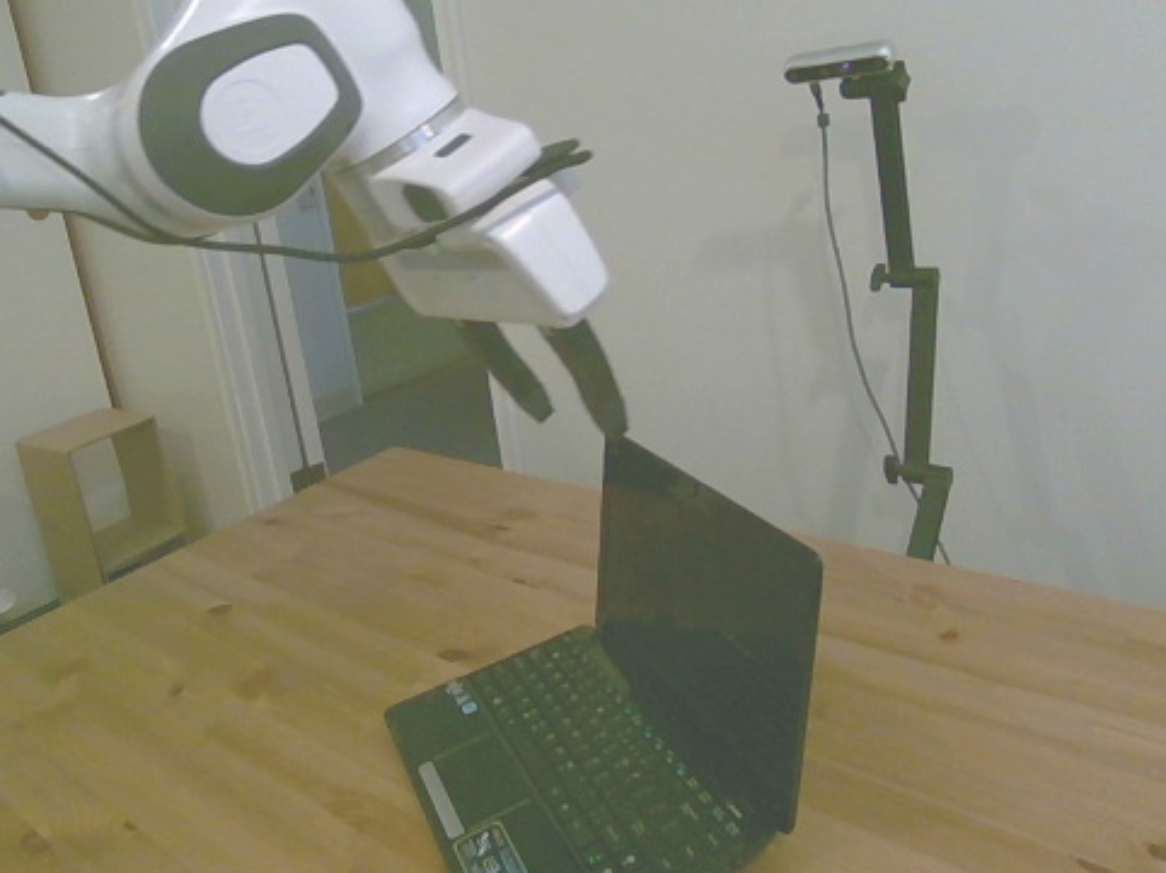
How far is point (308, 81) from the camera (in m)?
0.46
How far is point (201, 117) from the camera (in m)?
0.44
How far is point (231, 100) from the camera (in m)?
0.44
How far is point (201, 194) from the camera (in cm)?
45.1
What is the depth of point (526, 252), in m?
0.49
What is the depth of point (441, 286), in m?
0.60
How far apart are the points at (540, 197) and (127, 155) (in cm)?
20.5
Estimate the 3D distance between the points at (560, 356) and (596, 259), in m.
0.07
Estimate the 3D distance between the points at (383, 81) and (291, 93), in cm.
6.3
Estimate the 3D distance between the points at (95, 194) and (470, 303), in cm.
21.8
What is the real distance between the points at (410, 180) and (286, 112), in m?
0.07
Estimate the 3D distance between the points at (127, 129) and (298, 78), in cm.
8.4
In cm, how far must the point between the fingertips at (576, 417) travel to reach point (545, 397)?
4.1
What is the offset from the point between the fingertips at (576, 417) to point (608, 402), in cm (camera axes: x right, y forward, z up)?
1.7, -4.9, 1.3
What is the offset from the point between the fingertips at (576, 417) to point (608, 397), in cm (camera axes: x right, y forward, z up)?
1.7, -5.0, 1.6
